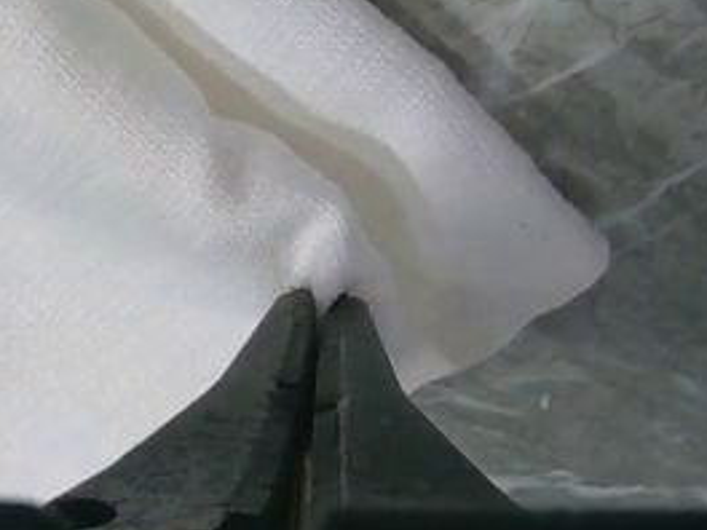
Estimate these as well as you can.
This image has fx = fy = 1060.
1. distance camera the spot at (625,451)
It's about 187 millimeters away.
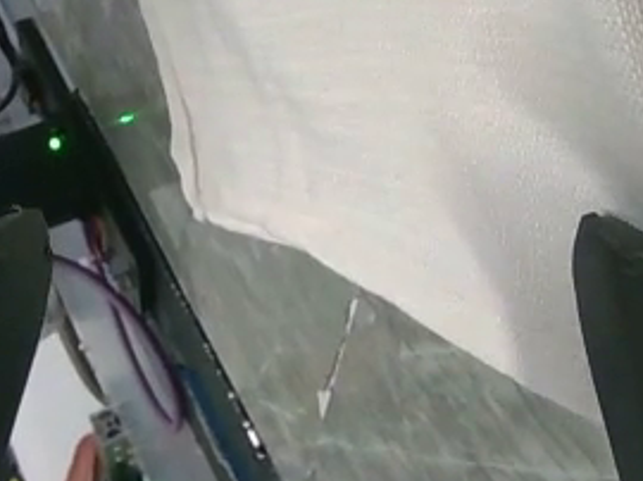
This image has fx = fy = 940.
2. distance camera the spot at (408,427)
It's about 264 millimeters away.
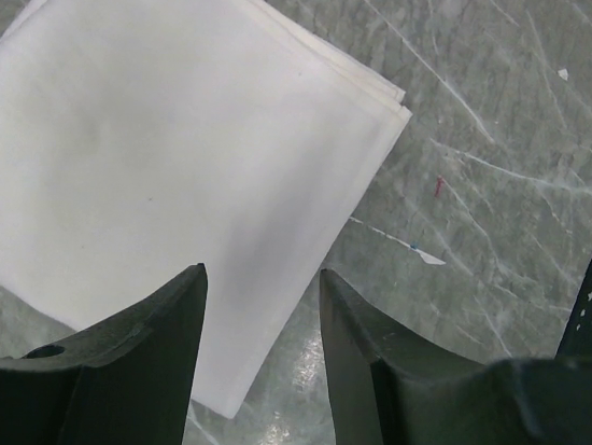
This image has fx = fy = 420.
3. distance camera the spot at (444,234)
It's about 301 millimeters away.
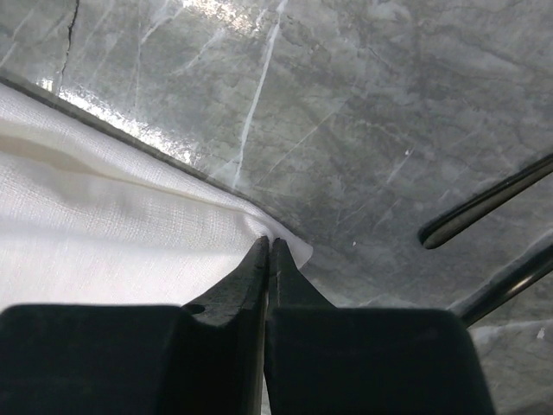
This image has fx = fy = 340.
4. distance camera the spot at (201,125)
It's about 138 millimeters away.
